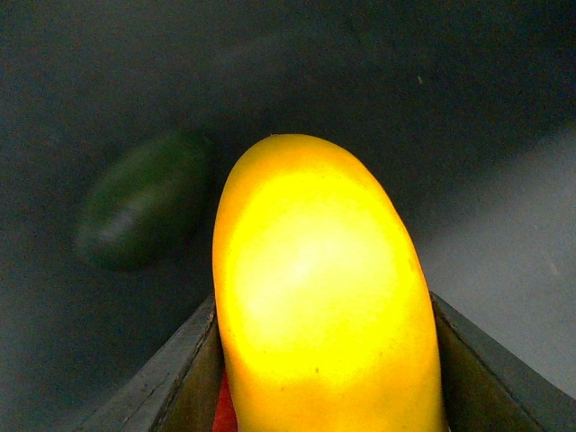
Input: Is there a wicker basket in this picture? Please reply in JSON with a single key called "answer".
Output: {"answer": "no"}
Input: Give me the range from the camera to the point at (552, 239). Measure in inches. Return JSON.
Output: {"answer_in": 7.9}
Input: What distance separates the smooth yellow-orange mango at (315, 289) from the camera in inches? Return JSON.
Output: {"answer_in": 2.8}
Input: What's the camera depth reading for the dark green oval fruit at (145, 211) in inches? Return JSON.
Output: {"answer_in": 8.2}
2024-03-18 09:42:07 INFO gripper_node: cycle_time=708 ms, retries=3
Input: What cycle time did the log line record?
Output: The log line recorded a cycle time of 708 ms.
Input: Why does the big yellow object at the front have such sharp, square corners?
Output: It doesn't have square corners; its top is smoothly rounded.
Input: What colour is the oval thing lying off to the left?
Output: Dark green
